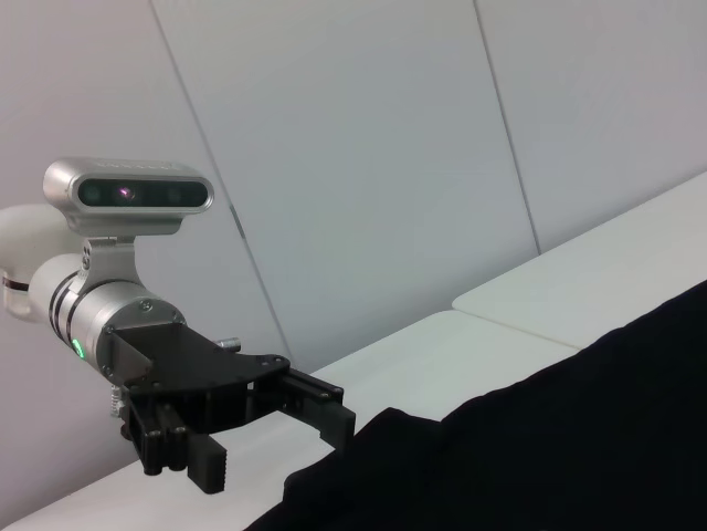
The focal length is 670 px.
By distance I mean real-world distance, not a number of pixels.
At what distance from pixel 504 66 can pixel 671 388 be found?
528mm

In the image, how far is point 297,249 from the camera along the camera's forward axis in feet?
2.831

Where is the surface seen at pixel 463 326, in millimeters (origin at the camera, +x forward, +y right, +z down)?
(806, 125, 71)

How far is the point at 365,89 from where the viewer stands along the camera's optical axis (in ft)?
2.809

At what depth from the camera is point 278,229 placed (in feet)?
2.789

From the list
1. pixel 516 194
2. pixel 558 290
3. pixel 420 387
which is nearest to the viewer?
pixel 420 387

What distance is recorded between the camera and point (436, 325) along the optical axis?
83.8cm

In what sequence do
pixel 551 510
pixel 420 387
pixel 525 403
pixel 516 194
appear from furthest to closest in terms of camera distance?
pixel 516 194 > pixel 420 387 > pixel 525 403 > pixel 551 510

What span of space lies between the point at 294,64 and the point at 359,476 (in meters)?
0.504

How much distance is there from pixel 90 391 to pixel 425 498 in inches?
18.41

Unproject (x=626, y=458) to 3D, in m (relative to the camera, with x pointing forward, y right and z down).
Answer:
(0.477, 0.189, 0.134)

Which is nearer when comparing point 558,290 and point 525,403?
point 525,403

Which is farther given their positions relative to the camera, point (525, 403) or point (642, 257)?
point (642, 257)

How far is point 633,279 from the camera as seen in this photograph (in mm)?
777

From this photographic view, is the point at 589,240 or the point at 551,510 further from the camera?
the point at 589,240

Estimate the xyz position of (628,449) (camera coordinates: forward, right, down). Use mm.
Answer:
(486, 193, 130)

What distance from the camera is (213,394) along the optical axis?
1.119 feet

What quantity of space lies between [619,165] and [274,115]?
52.7cm

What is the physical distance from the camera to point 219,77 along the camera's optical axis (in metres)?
0.794

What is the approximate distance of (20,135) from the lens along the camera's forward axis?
0.734 metres

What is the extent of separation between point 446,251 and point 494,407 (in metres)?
0.369

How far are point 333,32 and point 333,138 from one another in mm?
128

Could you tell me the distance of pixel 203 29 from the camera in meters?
0.779
